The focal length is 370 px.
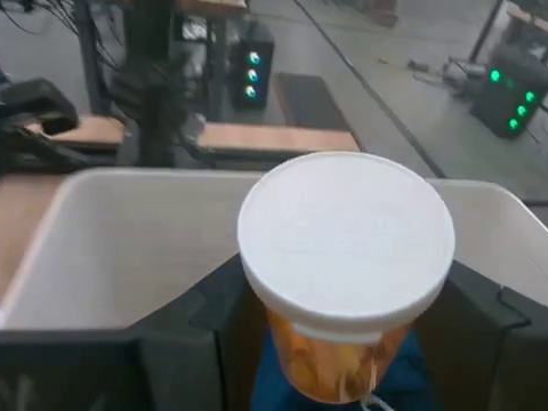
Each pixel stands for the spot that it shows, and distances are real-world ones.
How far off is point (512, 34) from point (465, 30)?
124.0cm

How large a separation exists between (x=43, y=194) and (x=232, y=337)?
0.579m

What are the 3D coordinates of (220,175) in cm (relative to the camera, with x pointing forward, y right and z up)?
(27.9, -3.9, 2.3)

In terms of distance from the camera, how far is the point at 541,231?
0.287 metres

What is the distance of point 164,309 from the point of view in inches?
2.69

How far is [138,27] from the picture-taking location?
0.481 metres

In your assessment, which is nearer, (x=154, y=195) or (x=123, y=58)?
(x=154, y=195)

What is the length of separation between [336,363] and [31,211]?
0.560 meters

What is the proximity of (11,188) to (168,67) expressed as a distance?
0.286 meters

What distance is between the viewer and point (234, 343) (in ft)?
0.236

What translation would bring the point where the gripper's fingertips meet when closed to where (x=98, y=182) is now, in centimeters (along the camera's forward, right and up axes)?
(15.4, -13.8, 3.5)

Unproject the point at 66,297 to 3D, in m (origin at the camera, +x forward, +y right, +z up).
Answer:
(0.232, -0.126, -0.056)

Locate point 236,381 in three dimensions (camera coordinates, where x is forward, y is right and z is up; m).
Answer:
(0.075, -0.007, -0.036)

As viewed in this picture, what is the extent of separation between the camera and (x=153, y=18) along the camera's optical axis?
478 mm

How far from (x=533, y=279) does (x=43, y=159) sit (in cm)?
64.9

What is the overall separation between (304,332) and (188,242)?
0.246m

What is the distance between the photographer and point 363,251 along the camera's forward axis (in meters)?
0.074

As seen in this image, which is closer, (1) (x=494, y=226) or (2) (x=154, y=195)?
(2) (x=154, y=195)

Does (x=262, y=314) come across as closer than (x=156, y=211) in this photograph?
Yes

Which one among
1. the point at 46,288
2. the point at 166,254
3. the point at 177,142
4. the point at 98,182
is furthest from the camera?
the point at 177,142

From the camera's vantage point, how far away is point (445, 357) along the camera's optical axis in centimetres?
7.5

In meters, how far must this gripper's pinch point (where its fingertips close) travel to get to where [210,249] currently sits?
0.218

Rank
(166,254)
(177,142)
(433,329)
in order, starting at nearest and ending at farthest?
(433,329)
(166,254)
(177,142)

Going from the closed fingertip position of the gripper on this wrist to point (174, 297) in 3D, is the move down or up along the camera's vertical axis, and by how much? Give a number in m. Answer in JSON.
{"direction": "down", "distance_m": 0.065}

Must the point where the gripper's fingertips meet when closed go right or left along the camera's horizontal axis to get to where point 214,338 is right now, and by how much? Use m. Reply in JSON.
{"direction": "left", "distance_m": 0.027}

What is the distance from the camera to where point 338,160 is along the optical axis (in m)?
0.091

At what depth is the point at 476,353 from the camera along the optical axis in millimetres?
64
